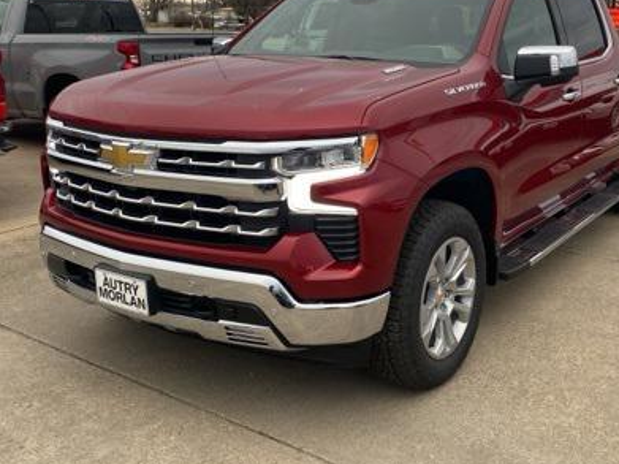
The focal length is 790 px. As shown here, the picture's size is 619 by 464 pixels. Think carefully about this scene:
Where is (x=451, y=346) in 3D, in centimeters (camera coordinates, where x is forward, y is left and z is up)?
(358, -65, -52)

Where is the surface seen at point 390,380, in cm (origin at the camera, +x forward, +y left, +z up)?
(343, -35, -64)

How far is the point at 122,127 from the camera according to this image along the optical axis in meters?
3.21

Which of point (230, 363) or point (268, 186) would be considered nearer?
point (268, 186)

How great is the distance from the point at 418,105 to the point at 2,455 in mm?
2102

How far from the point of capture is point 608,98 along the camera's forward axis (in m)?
5.11

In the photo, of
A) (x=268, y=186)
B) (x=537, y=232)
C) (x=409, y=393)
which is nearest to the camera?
(x=268, y=186)

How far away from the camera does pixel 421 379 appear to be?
3404 millimetres

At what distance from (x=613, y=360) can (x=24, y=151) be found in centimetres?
785

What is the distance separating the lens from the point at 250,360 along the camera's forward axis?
154 inches

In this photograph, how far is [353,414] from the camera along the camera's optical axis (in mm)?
3387

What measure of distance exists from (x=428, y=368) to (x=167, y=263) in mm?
1185

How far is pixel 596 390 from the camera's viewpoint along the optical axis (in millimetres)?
3504

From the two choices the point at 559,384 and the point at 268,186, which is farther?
the point at 559,384

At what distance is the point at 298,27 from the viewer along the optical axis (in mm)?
4524

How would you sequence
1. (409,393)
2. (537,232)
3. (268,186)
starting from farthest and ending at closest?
1. (537,232)
2. (409,393)
3. (268,186)

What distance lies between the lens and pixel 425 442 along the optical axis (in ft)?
10.3

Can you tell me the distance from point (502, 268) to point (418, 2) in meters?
1.52

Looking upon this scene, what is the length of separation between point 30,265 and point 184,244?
2.59m

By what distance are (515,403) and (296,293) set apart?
1.18 m

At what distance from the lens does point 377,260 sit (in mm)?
2982

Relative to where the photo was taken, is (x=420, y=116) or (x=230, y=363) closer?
(x=420, y=116)

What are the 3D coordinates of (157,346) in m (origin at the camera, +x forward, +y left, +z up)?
(4.09, 0.75, -0.57)
